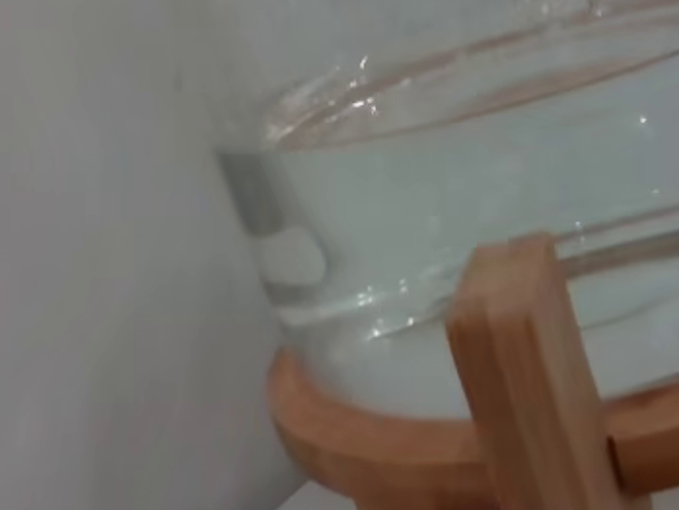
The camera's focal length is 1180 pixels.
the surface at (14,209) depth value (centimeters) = 37.5
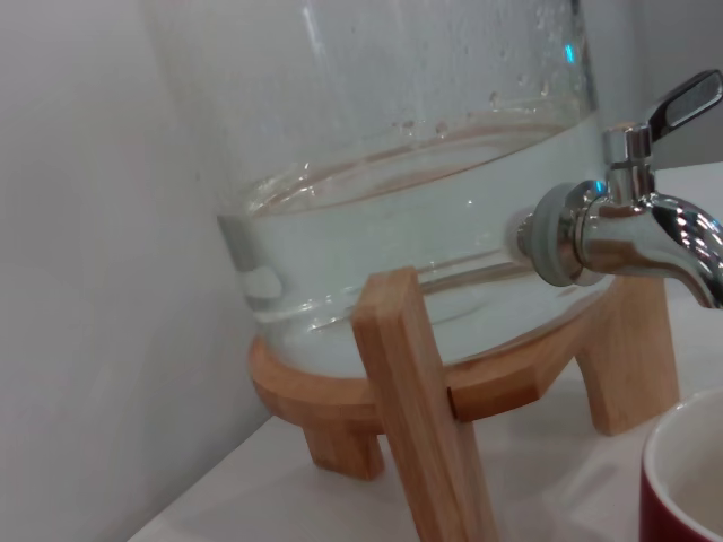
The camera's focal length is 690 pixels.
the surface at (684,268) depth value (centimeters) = 19.1
